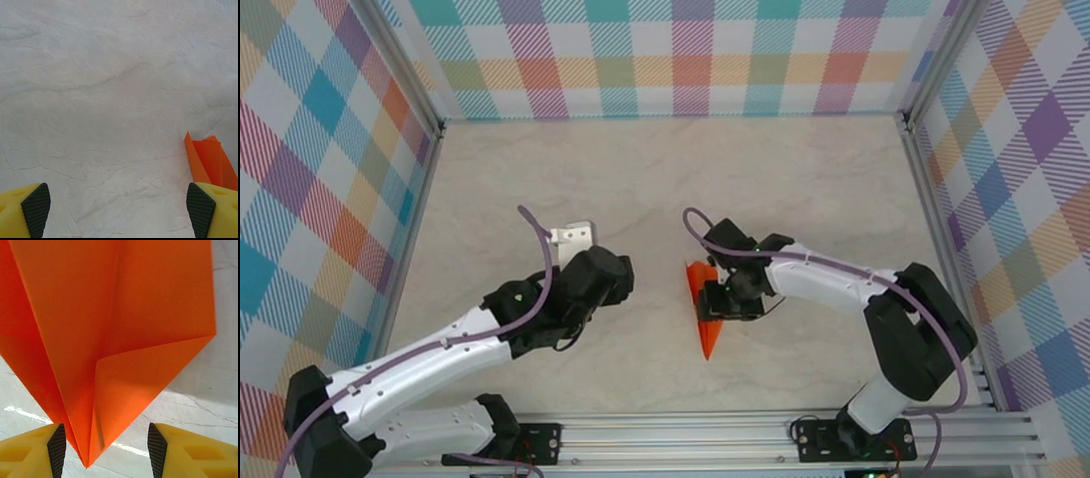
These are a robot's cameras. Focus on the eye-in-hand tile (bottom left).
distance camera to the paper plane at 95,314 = 3.6 inches
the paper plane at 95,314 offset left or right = 0.2 inches left
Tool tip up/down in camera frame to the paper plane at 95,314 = up
